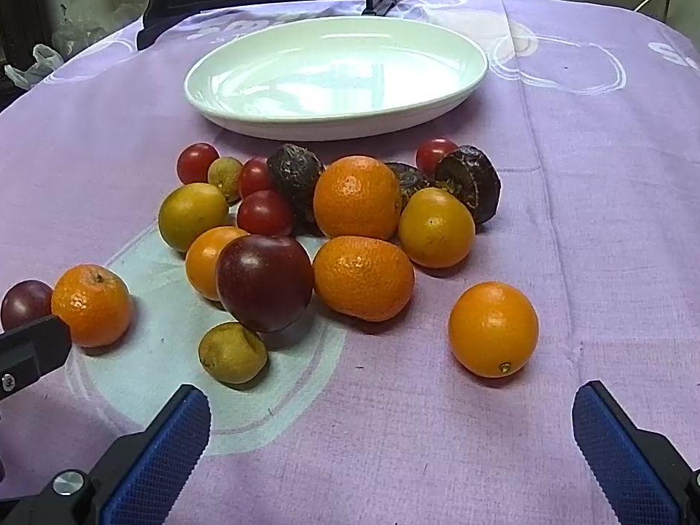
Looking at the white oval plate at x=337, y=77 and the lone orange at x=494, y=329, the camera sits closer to the lone orange.
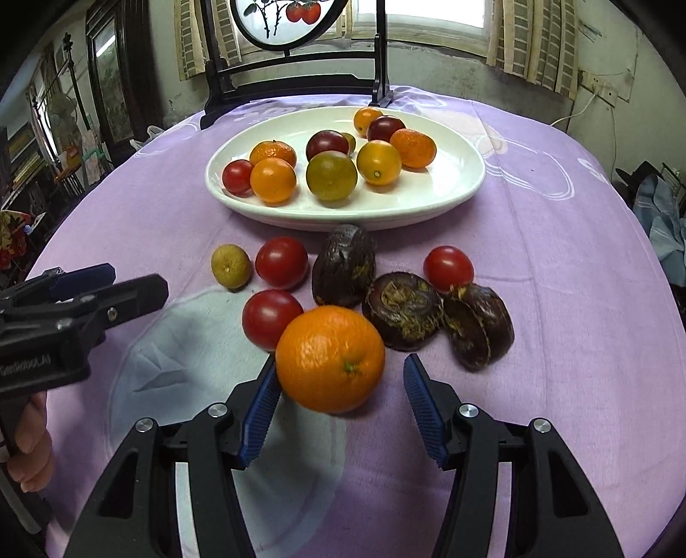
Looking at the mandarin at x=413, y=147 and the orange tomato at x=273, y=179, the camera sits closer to the orange tomato.
